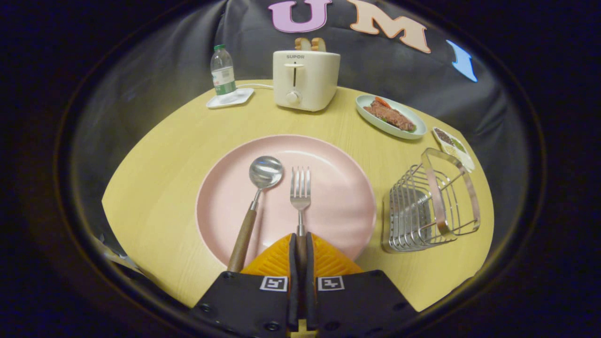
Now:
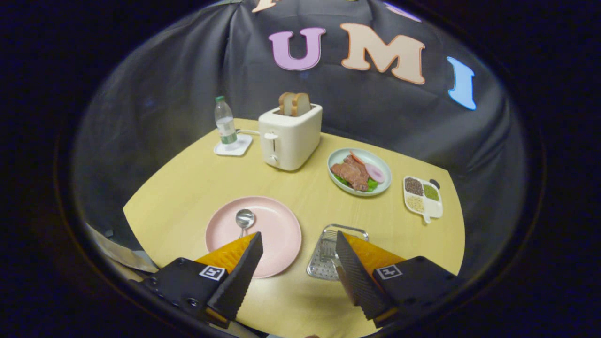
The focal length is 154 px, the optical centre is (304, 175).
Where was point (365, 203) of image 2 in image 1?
[410, 147]
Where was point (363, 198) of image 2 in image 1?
[406, 142]
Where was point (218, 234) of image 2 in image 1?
[220, 199]
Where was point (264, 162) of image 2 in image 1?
[276, 105]
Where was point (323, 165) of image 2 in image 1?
[351, 108]
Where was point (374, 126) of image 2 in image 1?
[387, 83]
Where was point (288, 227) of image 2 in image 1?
[339, 174]
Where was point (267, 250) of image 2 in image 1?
[314, 215]
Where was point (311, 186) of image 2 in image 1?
[345, 128]
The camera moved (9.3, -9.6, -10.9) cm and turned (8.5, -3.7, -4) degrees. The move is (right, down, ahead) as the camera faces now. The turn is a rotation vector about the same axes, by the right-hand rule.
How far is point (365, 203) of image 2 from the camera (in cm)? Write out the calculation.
In image 1: (410, 147)
Lens distortion: too large to triangulate
Estimated depth ~ 37.4 cm
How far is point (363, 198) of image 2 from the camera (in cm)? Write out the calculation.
In image 1: (406, 142)
Lens distortion: too large to triangulate
Estimated depth ~ 38.7 cm
